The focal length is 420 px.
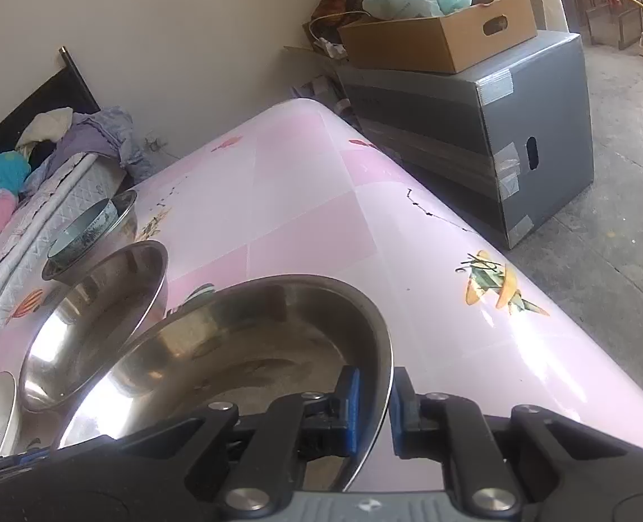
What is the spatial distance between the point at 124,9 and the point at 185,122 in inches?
26.54

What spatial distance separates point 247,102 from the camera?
1911mm

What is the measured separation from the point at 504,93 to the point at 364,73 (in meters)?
0.409

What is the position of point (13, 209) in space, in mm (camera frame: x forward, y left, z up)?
(1330, 1232, 215)

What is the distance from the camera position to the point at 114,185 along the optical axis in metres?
1.680

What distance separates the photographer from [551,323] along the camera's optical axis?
7.57 inches

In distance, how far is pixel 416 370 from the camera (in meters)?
0.193

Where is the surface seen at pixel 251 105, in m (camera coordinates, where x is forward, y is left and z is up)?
(1.925, 0.350, 0.750)

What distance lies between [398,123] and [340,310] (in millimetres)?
910

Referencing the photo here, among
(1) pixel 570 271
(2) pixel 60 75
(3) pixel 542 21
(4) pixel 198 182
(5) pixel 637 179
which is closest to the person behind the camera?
(4) pixel 198 182

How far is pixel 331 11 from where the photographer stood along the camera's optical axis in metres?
1.571

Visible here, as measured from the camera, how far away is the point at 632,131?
1.015m

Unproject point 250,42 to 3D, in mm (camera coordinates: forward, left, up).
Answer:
(1755, 352, 1017)

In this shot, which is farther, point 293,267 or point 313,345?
point 293,267

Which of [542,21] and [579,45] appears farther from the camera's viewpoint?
[542,21]

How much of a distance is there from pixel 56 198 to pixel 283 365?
1337 millimetres

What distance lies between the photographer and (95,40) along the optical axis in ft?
5.210

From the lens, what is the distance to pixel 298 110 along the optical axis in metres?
0.634

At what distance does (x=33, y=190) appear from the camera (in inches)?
55.05

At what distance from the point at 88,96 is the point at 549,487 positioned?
2199mm

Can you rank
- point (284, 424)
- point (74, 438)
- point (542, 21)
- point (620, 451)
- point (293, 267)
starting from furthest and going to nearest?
point (542, 21) → point (293, 267) → point (74, 438) → point (284, 424) → point (620, 451)

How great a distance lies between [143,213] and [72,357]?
275 millimetres

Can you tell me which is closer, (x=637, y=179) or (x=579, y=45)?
(x=579, y=45)
